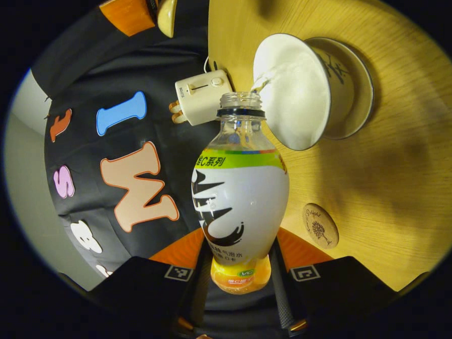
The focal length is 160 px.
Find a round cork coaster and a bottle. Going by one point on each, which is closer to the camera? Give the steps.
Round cork coaster: at (326, 243), depth ≈ 20.1 cm
Bottle: at (240, 178), depth ≈ 7.7 cm
Depths: 7.7 < 20.1
Closer to the camera: bottle
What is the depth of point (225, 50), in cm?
36.8
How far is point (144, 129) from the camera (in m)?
0.586
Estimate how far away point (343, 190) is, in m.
0.147
